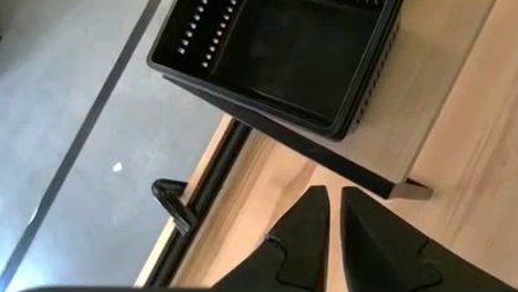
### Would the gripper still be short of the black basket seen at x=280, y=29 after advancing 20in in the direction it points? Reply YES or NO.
NO

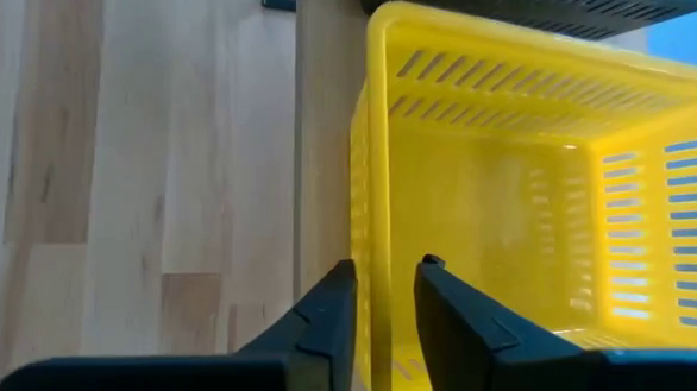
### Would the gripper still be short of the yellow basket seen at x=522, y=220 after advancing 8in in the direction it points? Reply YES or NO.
NO

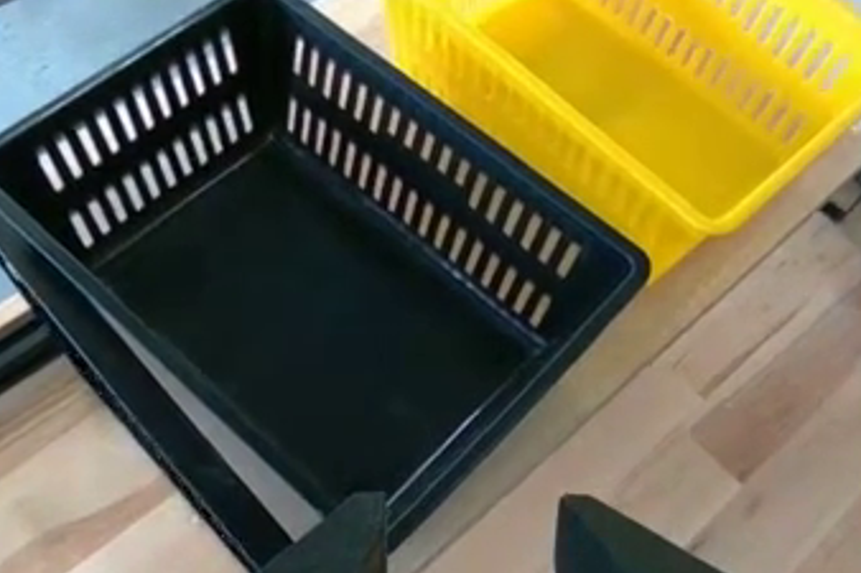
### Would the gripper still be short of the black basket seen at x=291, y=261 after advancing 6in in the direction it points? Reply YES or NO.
YES

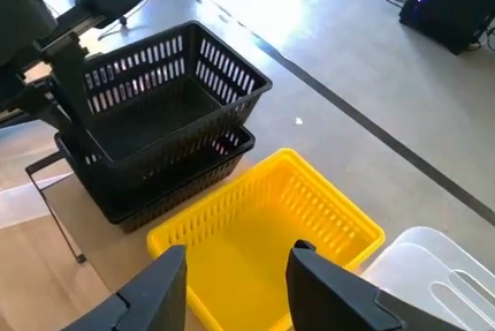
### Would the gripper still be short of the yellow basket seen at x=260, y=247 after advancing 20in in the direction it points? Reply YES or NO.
NO

